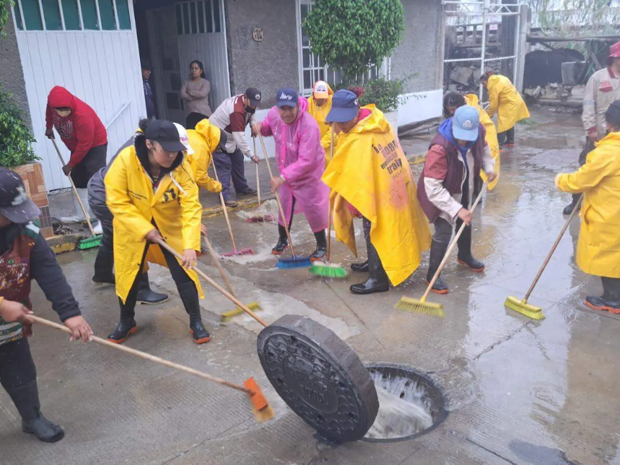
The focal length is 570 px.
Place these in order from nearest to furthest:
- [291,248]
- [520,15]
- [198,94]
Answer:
[291,248] → [198,94] → [520,15]

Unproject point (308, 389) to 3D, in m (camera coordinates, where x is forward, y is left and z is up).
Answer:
(2.77, 0.00, -0.77)

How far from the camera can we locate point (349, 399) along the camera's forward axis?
8.54 ft

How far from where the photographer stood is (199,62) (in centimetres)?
876

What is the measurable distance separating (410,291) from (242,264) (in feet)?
5.67

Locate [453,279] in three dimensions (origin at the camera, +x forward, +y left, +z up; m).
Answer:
(5.18, -1.32, -0.43)

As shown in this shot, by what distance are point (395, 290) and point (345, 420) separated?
7.88 feet

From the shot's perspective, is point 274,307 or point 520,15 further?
point 520,15

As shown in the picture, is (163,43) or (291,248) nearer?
(291,248)

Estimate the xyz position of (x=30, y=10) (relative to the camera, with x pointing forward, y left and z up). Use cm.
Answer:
(704, 344, 273)

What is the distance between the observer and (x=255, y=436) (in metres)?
3.11

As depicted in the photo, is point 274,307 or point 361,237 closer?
point 274,307

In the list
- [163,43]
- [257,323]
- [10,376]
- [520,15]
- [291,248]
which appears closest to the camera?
[10,376]

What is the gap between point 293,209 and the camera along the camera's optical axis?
18.9 feet

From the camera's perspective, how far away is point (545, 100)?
623 inches

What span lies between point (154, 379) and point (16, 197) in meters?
1.65

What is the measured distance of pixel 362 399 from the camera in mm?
2538

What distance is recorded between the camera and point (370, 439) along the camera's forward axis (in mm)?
3069

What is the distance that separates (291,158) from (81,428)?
10.5 feet

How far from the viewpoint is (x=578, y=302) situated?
4568 mm

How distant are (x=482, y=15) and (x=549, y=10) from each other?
7.78 meters

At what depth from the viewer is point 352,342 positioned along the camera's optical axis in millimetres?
4122

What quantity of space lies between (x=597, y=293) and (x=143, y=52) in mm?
8875
